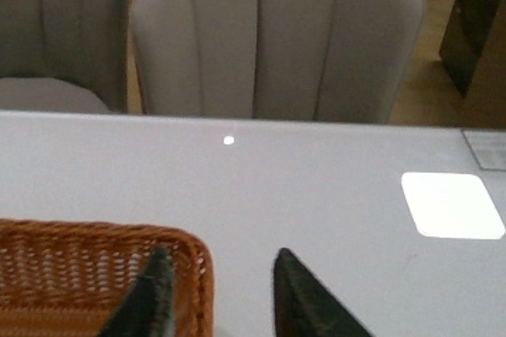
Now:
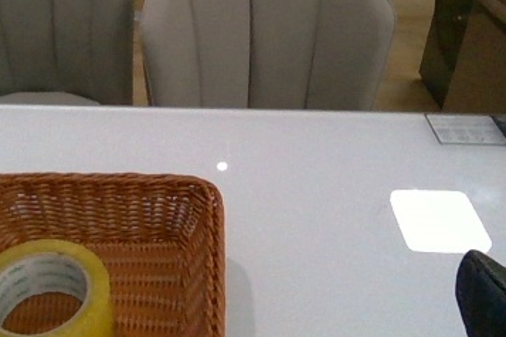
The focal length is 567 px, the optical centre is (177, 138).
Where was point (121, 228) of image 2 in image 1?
[86, 290]
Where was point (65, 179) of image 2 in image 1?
[19, 228]
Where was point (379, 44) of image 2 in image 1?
[405, 37]
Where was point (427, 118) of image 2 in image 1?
[464, 135]
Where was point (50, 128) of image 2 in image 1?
[20, 138]
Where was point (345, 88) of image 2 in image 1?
[364, 86]
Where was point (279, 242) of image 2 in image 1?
hidden
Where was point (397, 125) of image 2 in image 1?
[428, 141]
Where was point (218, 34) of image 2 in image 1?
[222, 23]
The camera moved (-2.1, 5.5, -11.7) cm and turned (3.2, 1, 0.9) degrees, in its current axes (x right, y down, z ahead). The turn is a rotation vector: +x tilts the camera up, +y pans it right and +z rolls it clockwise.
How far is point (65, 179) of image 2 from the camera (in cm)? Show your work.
Same point in image 1: (19, 228)
Lens distortion: small
Corrected for the turn = (19, 228) rotated by (-3.2, -1, -0.9) degrees = (8, 264)
Disparity in y = 264 − 179 = 85 px
Pixels from centre = 264 − 138 = 126 px
Depth = (focal length × move down − pixels from centre × move ahead) ÷ disparity = (567 × 5.5 − 126 × (-11.7)) ÷ 85 = (3118.5 − (-1474.2)) ÷ 85 = 4592.7 ÷ 85 = 54.0 cm
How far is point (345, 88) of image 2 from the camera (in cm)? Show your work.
Same point in image 1: (364, 86)
Lens distortion: small
Corrected for the turn = (364, 86) rotated by (-3.2, -1, -0.9) degrees = (352, 115)
Disparity in y = 115 − 88 = 27 px
Pixels from centre = 115 − 138 = -23 px
Depth = (focal length × move down − pixels from centre × move ahead) ÷ disparity = (567 × 5.5 − (-23) × (-11.7)) ÷ 27 = (3118.5 − 269.1) ÷ 27 = 2849.4 ÷ 27 = 105.5 cm
